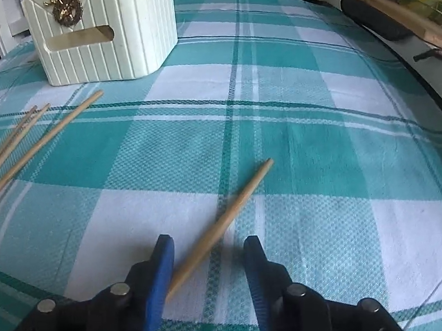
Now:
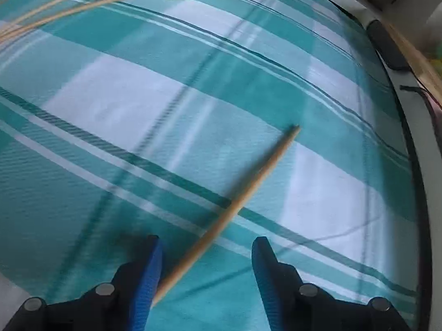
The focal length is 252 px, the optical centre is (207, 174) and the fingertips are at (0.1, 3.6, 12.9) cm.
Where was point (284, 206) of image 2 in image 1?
[387, 289]
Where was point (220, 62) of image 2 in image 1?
[241, 139]
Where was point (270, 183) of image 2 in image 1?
[365, 272]
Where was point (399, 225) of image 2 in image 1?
out of view
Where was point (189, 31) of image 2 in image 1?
[185, 112]
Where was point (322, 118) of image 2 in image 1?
[375, 148]
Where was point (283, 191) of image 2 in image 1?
[380, 271]
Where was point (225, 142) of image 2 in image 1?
[301, 252]
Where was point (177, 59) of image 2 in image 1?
[191, 159]
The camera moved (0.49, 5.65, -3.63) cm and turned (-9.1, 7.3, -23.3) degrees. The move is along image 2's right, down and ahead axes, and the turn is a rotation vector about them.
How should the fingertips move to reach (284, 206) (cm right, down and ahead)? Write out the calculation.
Match in image 1: (387, 289)
Lens distortion: too large to triangulate
Estimated depth ≈ 15.9 cm
Right of the camera ≈ 5.1 cm
Down from the camera ≈ 2.1 cm
Offset = (right, down, depth) - fingertips = (5.1, 2.1, 15.9) - (0.1, 3.6, 12.9) = (5.0, -1.5, 3.0) cm
Is that point where the fingertips would close? no
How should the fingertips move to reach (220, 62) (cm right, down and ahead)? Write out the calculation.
Match in image 1: (241, 139)
Lens distortion: too large to triangulate
Estimated depth ≈ 21.2 cm
Right of the camera ≈ 1.2 cm
Down from the camera ≈ -10.2 cm
Offset = (right, down, depth) - fingertips = (1.2, -10.2, 21.2) - (0.1, 3.6, 12.9) = (1.1, -13.8, 8.3) cm
Is that point where the fingertips would close? no
